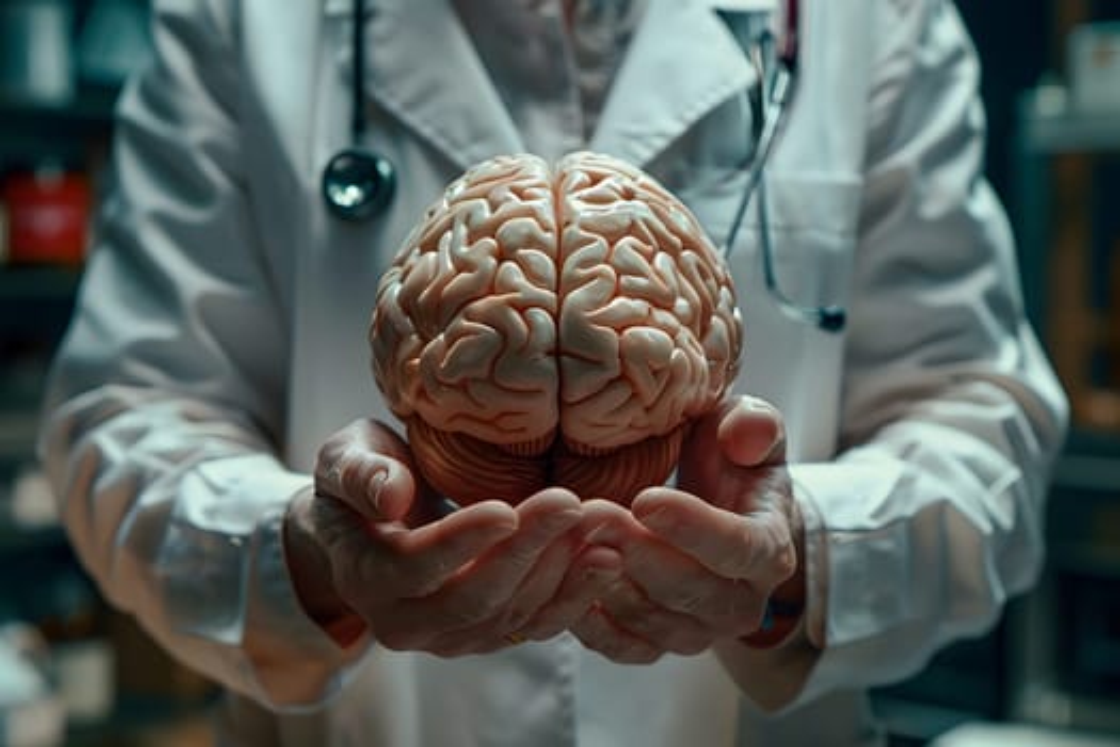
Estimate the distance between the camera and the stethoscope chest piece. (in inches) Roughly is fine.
45 inches

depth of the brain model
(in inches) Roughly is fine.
37 inches

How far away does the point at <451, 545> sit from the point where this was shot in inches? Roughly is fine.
36 inches

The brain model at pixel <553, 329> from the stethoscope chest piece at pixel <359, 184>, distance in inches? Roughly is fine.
10 inches

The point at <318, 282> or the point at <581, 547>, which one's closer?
the point at <581, 547>

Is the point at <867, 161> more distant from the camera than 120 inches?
nope

